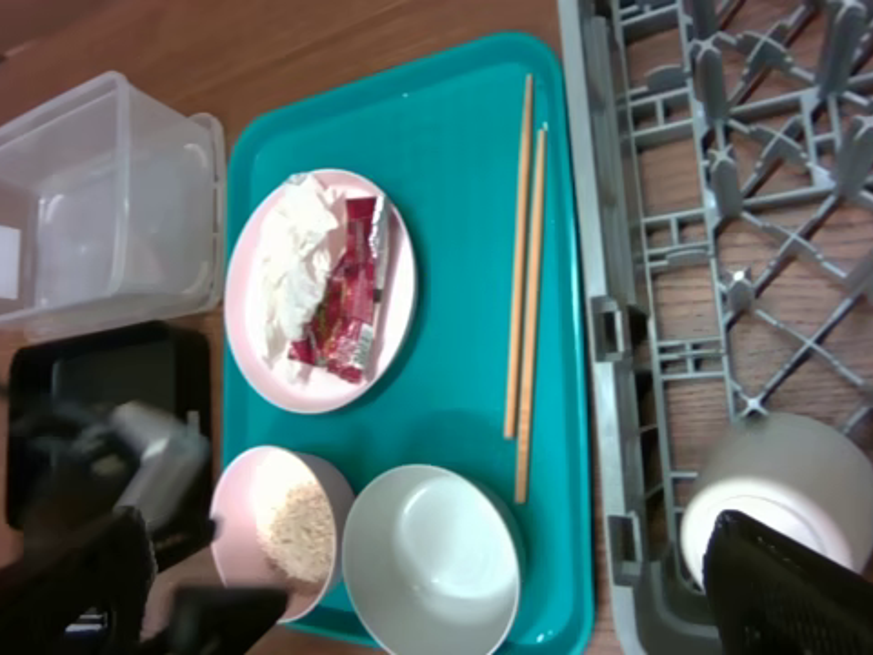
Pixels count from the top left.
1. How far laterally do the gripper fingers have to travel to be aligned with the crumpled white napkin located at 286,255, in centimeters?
11 cm to the left
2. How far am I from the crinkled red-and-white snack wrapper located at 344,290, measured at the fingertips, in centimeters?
Approx. 34 cm
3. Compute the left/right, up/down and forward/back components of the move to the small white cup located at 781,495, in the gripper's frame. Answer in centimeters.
12 cm to the right, 7 cm down, 9 cm forward
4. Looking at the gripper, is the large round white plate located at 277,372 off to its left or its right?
Left
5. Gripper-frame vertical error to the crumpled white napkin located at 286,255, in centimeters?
7 cm down
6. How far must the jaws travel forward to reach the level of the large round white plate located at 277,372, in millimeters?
Approx. 342 mm
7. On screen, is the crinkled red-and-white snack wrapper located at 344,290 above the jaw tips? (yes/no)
Yes
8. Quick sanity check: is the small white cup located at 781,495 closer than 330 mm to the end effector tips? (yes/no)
Yes
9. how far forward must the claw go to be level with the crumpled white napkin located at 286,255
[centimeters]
Approx. 36 cm
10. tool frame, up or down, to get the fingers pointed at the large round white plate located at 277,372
Down
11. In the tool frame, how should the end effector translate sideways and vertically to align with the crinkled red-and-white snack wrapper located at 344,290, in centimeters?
6 cm to the left, 8 cm down
